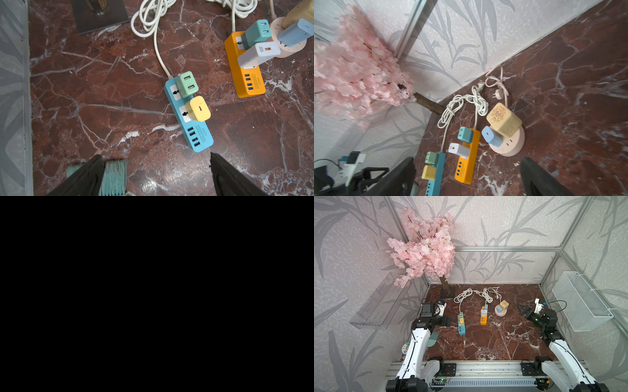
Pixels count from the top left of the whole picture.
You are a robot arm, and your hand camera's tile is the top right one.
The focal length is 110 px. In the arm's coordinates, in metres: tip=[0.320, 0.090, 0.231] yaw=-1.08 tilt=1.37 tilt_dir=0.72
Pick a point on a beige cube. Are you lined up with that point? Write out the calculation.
Beige cube: at (503, 122)
Spot straight below the gripper: (558, 194)
Error right in the image ≈ -0.026 m
Error up in the image ≈ 0.117 m
Image right, in the arm's axes = (cos(yaw), sin(yaw)) = (cos(-1.08), sin(-1.08)) = (0.471, -0.882)
Image up, in the arm's axes = (-sin(yaw), cos(yaw)) = (0.882, 0.471)
Move = error right × image right + error up × image up = -0.026 × (0.471, -0.882) + 0.117 × (0.882, 0.471) = (0.091, 0.078) m
Goal = tip + move = (0.320, 0.090) + (0.091, 0.078) = (0.411, 0.168) m
Distance to move = √(0.091² + 0.078²) = 0.120 m
Lined up (within 0.02 m)? 0.120 ≥ 0.02, so no
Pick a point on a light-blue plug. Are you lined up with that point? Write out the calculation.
Light-blue plug: at (491, 136)
Spot straight below the gripper: (558, 194)
Error right in the image ≈ -0.074 m
Error up in the image ≈ 0.107 m
Image right, in the arm's axes = (cos(yaw), sin(yaw)) = (cos(-1.08), sin(-1.08)) = (0.471, -0.882)
Image up, in the arm's axes = (-sin(yaw), cos(yaw)) = (0.882, 0.471)
Move = error right × image right + error up × image up = -0.074 × (0.471, -0.882) + 0.107 × (0.882, 0.471) = (0.060, 0.116) m
Goal = tip + move = (0.320, 0.090) + (0.060, 0.116) = (0.380, 0.206) m
Distance to move = √(0.060² + 0.116²) = 0.131 m
Lined up (within 0.02 m)? 0.131 ≥ 0.02, so no
